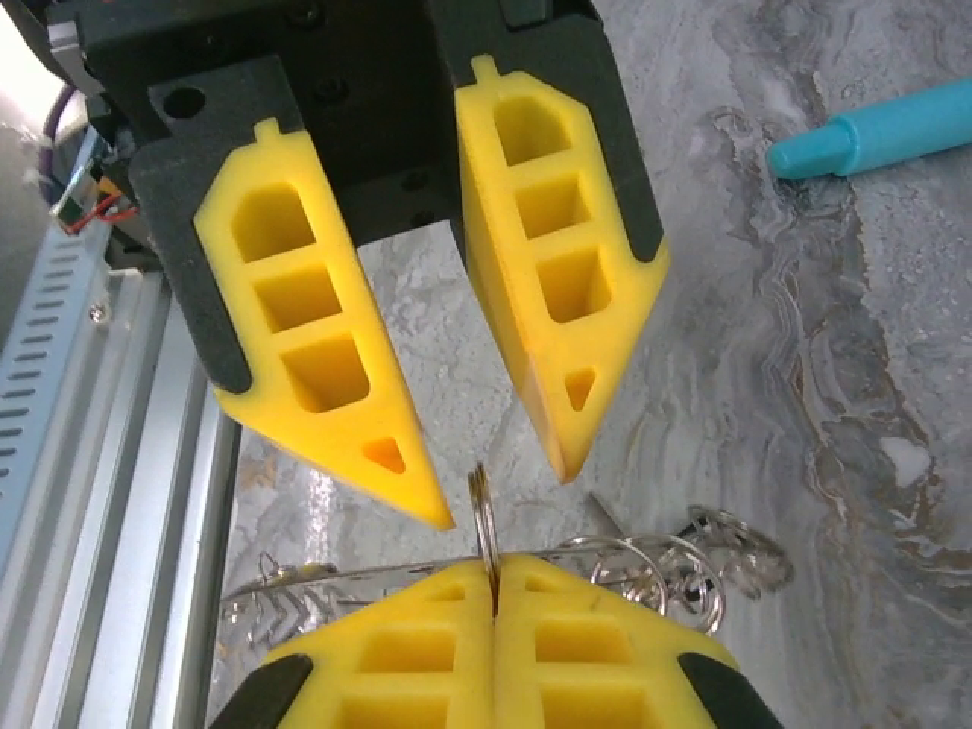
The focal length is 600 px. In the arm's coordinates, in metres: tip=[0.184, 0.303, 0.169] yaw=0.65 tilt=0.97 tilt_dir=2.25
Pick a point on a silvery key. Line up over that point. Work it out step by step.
Silvery key: pixel (304, 585)
Spot straight below the gripper: (514, 658)
Offset right in the image ≈ -0.085 m
Offset up in the image ≈ 0.028 m
Image right, in the arm's axes = (cos(yaw), sin(yaw)) = (cos(0.65), sin(0.65)) = (0.796, 0.605)
Image up, in the arm's axes = (-sin(yaw), cos(yaw)) = (-0.605, 0.796)
Move = offset right · image right + offset up · image up = -0.085 · (0.796, 0.605) + 0.028 · (-0.605, 0.796) = (-0.085, -0.029) m
Goal = tip + move = (0.184, 0.303) + (-0.085, -0.029) = (0.099, 0.274) m
Distance to move = √((-0.085)² + (-0.029)²) = 0.090 m
Lined up to begin with (within 0.02 m)? 0.090 ≥ 0.02, so no
